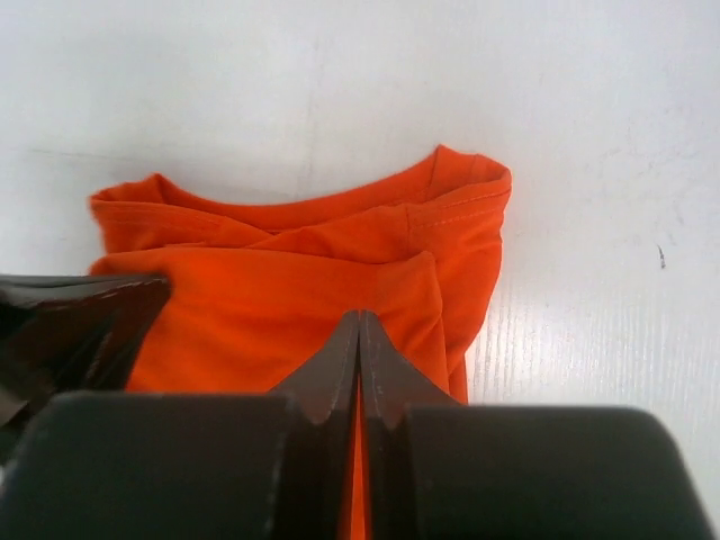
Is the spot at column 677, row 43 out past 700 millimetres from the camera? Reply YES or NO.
NO.

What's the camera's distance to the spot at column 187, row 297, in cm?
Estimated at 24.7 centimetres.

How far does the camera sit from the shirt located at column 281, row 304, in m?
Its depth is about 0.257 metres.

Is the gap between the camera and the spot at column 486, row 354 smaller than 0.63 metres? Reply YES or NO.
YES.

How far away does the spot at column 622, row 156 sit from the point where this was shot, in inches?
11.1 inches from the camera.

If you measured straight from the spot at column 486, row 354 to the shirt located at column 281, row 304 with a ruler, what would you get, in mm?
Just about 131 millimetres.

